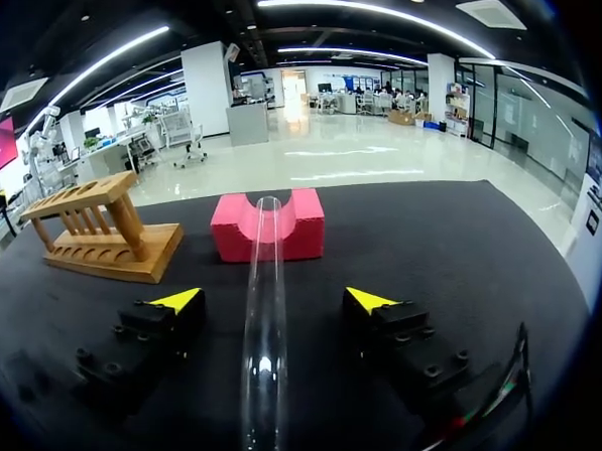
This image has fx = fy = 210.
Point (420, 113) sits 4.9 m from the camera.
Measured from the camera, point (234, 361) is 0.1 m away.
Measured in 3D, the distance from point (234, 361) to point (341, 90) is 7.0 m.
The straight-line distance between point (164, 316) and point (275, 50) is 6.8 m.
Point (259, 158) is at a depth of 2.9 m.
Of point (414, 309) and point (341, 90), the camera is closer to point (414, 309).
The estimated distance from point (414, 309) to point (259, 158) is 3.0 m.
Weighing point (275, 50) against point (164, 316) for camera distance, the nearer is point (164, 316).
